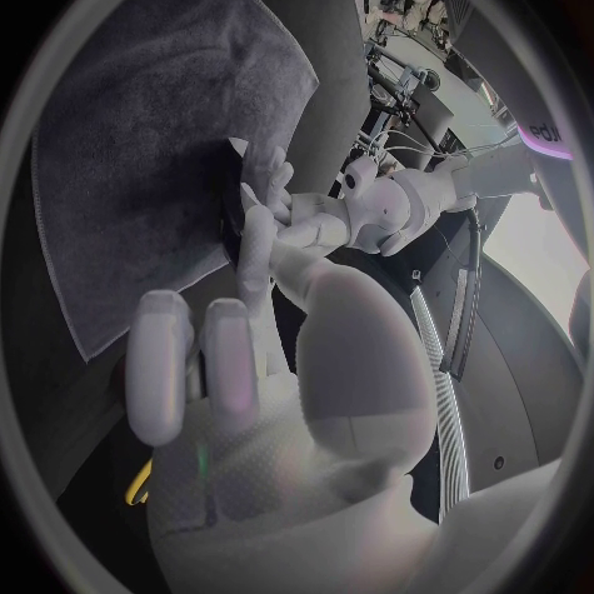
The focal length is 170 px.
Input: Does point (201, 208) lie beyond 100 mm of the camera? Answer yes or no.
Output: yes
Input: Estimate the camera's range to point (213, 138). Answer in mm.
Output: 131 mm
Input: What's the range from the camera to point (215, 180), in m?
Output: 0.168 m
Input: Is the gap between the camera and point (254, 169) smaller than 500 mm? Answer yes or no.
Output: yes
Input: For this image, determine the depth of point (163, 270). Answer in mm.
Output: 164 mm
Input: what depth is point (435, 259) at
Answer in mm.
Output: 2367 mm
